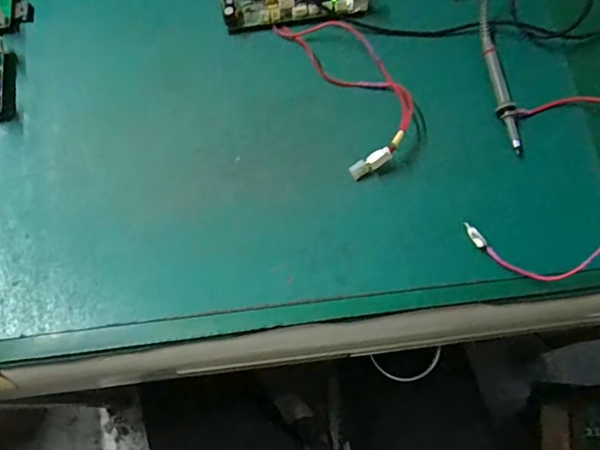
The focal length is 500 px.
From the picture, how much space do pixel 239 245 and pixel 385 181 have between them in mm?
127

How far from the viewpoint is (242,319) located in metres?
0.370

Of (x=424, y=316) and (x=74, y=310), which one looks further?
(x=424, y=316)

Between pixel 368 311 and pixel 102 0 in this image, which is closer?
pixel 368 311

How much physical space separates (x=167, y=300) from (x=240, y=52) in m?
0.222

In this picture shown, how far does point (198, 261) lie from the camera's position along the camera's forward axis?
0.386 m

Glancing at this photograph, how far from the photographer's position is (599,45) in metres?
0.474

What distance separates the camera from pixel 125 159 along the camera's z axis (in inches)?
16.10

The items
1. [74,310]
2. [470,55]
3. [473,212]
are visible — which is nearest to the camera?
[74,310]

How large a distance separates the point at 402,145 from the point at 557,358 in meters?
1.027

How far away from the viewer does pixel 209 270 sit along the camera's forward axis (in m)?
0.384

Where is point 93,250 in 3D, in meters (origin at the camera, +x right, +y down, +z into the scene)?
(-0.162, 0.020, 0.382)

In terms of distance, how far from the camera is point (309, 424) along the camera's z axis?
2.908 ft

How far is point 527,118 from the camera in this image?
439 millimetres

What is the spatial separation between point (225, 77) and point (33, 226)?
0.199 m

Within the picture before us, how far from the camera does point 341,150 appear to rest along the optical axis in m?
0.414

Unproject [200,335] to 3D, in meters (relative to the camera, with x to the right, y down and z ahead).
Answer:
(-0.075, 0.083, 0.365)

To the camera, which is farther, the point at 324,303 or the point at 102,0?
the point at 102,0

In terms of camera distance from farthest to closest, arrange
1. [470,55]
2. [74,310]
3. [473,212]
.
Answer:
1. [470,55]
2. [473,212]
3. [74,310]

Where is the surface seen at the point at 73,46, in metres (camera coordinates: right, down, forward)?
(-0.199, -0.155, 0.440)

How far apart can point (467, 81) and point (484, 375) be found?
827 millimetres

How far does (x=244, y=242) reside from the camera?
391 mm

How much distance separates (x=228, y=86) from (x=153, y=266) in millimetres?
165
